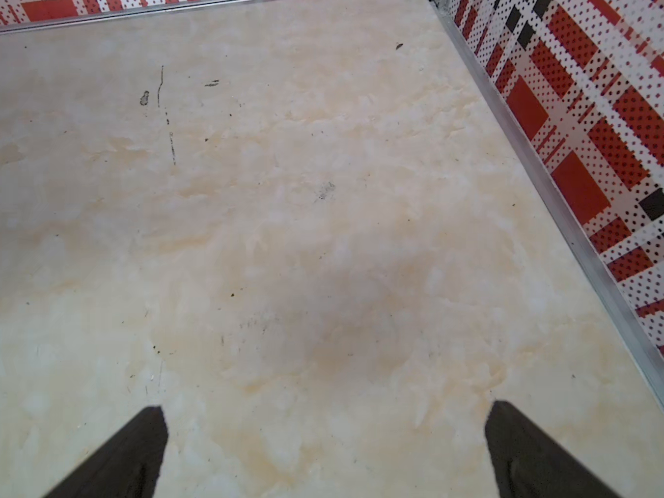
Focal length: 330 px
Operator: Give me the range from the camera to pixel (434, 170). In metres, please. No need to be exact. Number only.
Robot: 0.33
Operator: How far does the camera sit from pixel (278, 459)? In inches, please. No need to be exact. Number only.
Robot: 9
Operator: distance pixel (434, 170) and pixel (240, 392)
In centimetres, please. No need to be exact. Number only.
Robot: 25
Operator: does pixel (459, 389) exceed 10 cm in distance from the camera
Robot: yes
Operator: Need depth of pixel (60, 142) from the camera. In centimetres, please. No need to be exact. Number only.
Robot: 33
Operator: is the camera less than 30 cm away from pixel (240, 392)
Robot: yes
